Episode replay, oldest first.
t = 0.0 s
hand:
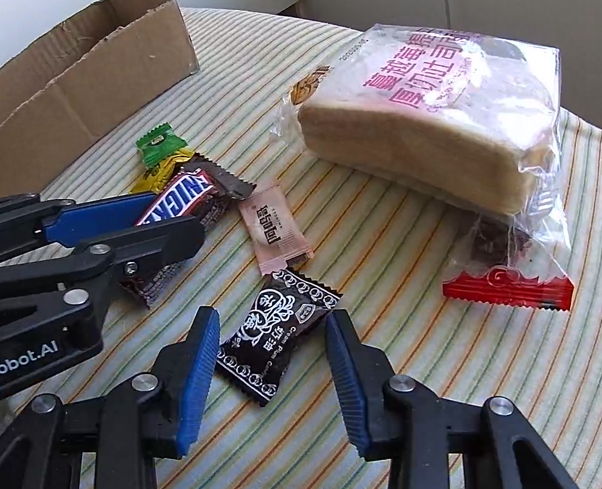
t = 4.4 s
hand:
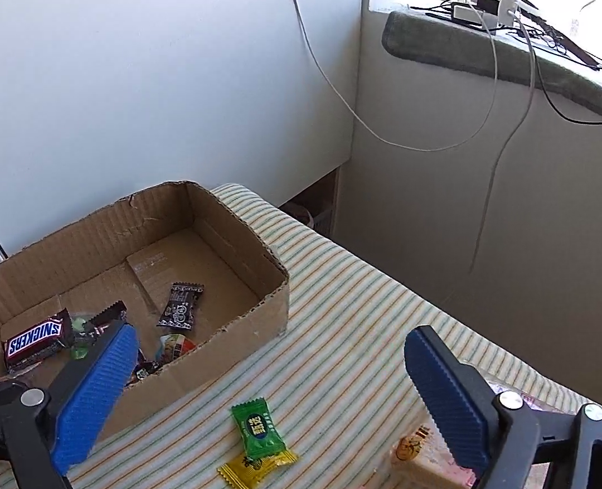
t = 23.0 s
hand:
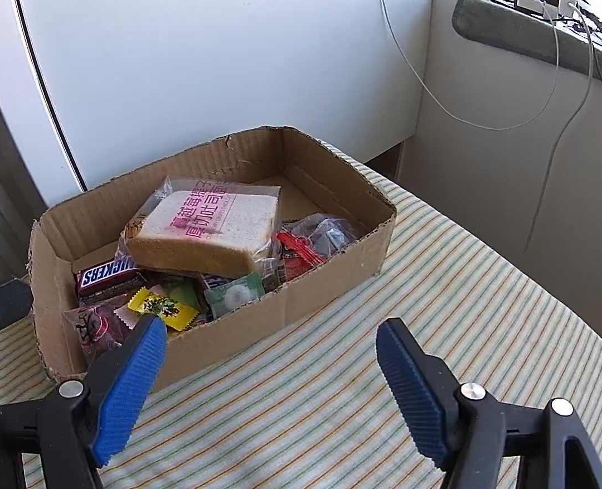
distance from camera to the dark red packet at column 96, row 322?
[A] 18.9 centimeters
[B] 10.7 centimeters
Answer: A
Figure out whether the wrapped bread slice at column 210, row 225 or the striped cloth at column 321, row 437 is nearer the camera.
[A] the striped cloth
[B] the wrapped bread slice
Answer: A
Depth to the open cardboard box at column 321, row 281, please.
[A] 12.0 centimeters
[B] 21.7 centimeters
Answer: B
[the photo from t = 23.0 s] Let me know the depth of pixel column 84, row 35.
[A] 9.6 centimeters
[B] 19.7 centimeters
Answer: B
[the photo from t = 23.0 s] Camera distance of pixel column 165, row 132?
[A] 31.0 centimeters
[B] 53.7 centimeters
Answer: A
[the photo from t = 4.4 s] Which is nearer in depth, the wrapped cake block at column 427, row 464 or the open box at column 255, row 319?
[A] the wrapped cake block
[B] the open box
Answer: A
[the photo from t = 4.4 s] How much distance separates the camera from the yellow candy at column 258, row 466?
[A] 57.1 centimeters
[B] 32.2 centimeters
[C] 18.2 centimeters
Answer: C
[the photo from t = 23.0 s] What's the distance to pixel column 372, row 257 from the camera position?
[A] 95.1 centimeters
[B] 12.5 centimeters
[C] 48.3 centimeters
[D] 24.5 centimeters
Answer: D
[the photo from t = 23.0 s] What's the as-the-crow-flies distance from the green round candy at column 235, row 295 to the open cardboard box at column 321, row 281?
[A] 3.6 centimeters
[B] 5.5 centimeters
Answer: B
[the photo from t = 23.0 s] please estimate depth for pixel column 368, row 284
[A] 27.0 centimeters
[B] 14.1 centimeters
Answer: A
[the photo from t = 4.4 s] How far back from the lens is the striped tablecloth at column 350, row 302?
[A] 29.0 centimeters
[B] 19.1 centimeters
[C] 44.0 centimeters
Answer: A
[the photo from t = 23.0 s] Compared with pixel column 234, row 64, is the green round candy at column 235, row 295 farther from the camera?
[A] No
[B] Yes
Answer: A
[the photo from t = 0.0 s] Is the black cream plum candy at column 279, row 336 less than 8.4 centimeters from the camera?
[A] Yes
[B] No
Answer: B
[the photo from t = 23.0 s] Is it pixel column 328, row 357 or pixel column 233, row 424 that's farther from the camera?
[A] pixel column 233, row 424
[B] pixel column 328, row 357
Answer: B
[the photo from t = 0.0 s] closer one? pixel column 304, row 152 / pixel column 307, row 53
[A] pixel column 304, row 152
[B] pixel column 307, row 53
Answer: A
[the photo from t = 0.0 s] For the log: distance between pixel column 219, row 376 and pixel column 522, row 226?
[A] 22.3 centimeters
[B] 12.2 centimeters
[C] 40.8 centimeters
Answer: B
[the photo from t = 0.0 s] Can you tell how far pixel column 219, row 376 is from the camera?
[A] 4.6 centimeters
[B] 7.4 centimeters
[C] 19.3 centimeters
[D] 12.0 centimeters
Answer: D
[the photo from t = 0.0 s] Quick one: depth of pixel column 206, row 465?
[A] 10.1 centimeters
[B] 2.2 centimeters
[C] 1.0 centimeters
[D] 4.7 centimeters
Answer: A
